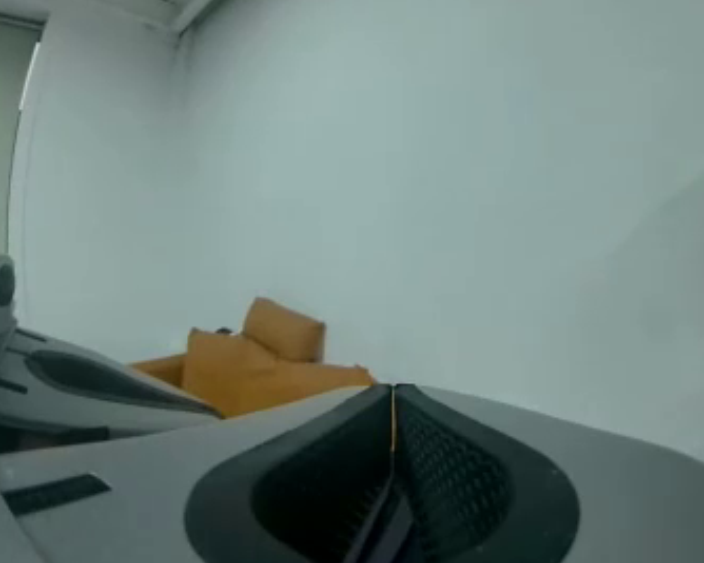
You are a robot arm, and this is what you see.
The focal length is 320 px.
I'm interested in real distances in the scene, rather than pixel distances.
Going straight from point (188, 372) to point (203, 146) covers 1.238 meters.
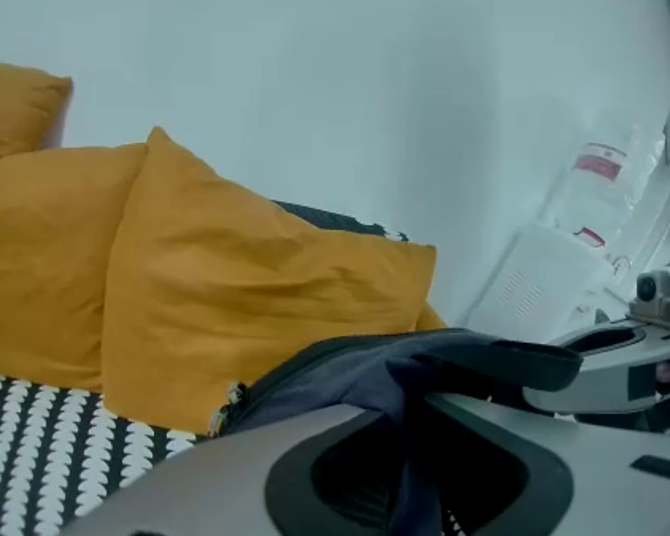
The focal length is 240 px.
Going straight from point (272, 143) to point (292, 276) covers 0.278 meters.
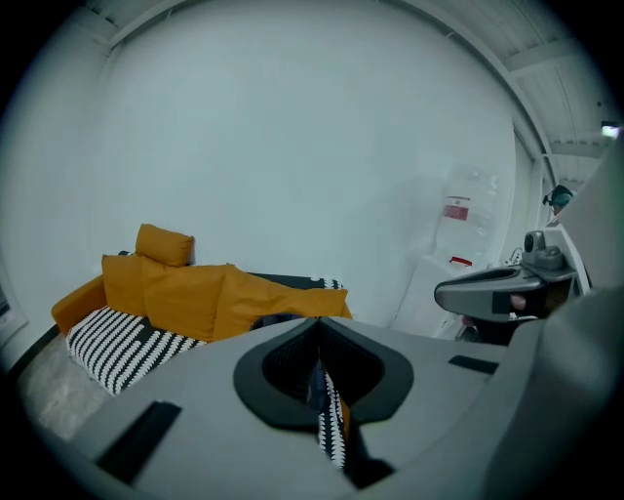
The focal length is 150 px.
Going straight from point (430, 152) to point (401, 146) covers 0.201 meters.
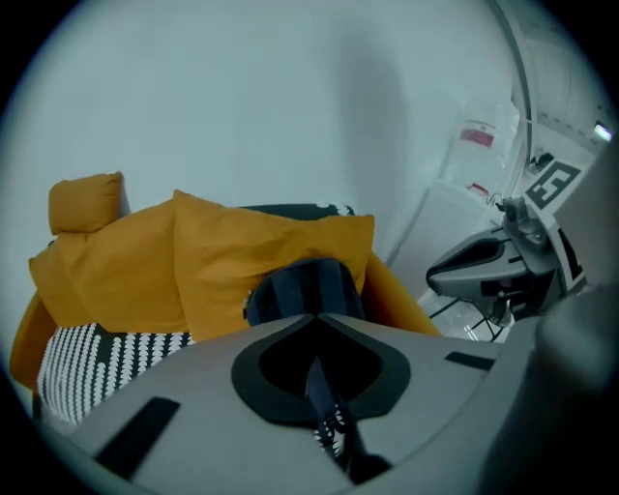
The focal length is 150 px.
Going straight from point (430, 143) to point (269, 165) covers 0.698 meters.
